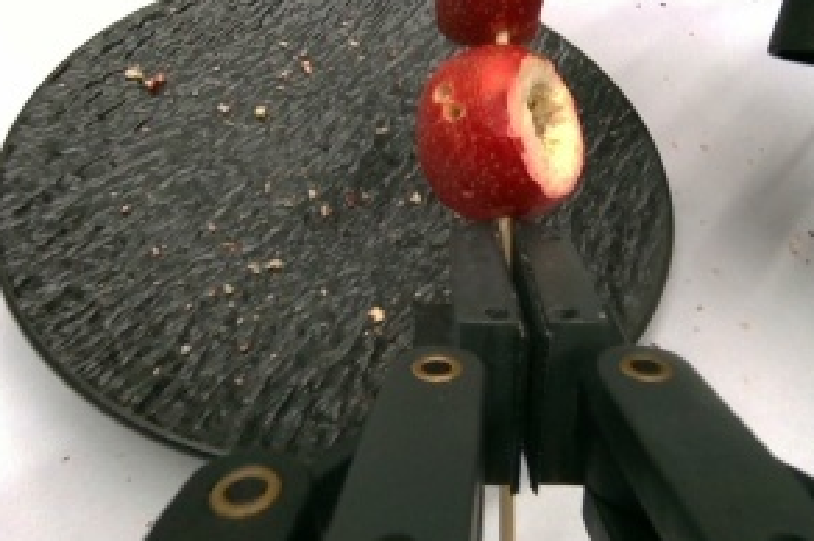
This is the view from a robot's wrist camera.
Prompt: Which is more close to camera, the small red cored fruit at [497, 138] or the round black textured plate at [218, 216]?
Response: That would be the small red cored fruit.

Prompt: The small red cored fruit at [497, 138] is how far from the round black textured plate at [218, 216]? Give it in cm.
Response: Approximately 13.1 cm.

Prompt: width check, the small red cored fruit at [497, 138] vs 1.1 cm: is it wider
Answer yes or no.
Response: Yes

